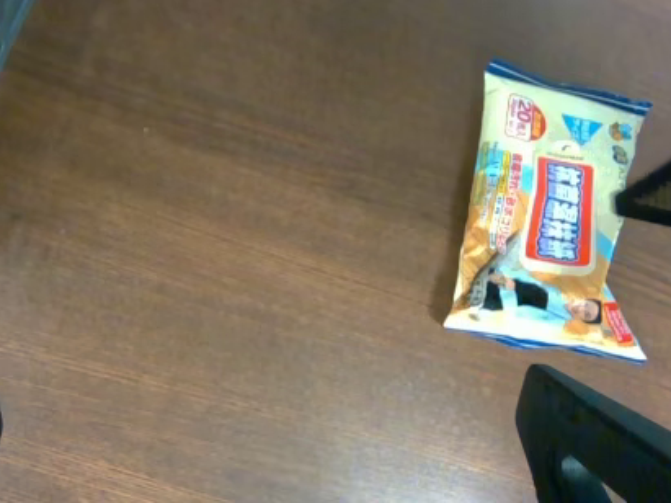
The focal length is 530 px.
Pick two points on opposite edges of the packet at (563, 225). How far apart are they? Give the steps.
Real size ~ 21.0 cm
Edges: (543, 346), (586, 88)
Apparent size = sqrt((586 - 543)**2 + (346 - 88)**2) = 262 px
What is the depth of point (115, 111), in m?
0.38
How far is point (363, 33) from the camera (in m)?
0.43
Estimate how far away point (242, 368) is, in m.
0.36
